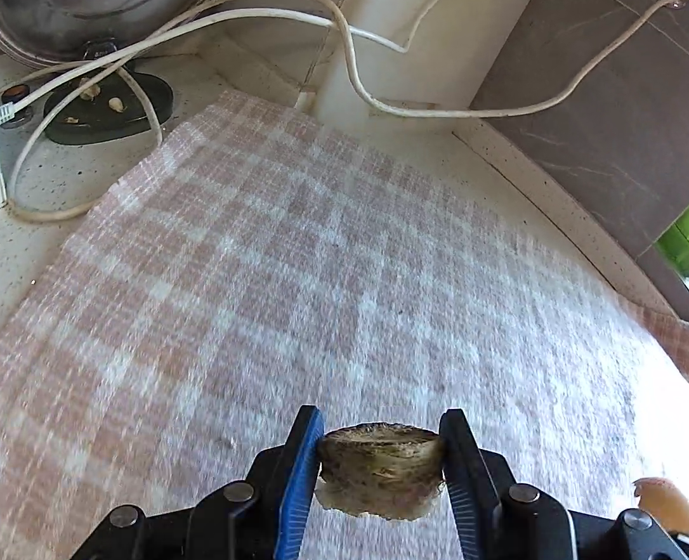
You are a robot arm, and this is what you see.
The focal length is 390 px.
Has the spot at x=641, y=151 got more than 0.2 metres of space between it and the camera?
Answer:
Yes.
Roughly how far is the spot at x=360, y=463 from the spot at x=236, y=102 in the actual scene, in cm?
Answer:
Estimated: 34.0 centimetres.
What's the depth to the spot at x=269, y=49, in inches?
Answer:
Around 14.3 inches.
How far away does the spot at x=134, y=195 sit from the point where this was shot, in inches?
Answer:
About 8.9 inches from the camera.
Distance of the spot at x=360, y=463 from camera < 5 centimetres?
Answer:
No.
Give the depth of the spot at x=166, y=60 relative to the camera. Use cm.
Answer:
Roughly 39.8 centimetres from the viewpoint.
